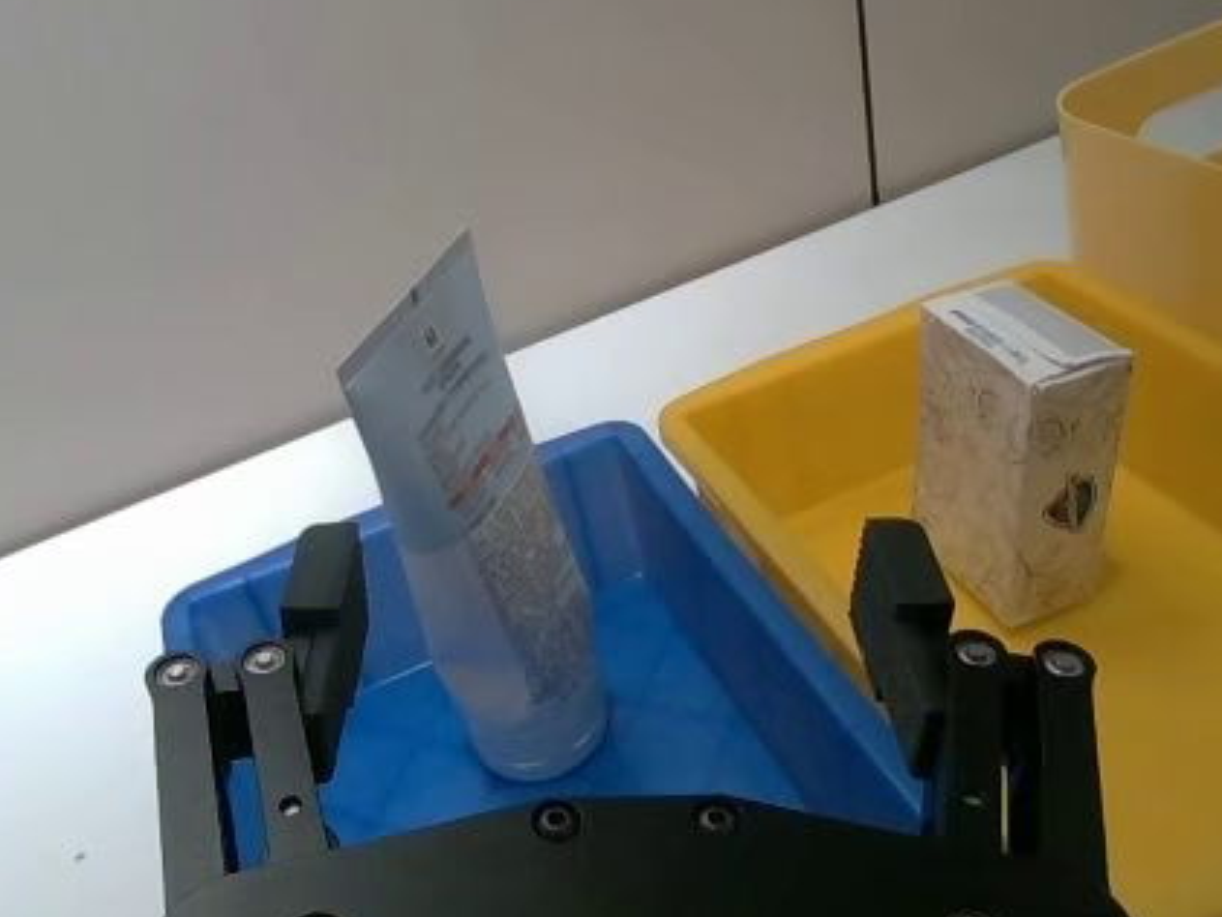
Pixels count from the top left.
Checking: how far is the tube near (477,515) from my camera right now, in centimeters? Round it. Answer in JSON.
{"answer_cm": 31}
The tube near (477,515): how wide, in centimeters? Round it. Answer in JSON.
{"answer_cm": 5}
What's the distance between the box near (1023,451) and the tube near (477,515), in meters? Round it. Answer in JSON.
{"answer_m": 0.17}
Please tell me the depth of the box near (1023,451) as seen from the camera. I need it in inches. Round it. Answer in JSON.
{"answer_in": 14}
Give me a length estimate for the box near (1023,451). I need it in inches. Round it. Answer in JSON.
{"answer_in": 4}
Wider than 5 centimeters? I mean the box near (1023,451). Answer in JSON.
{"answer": true}
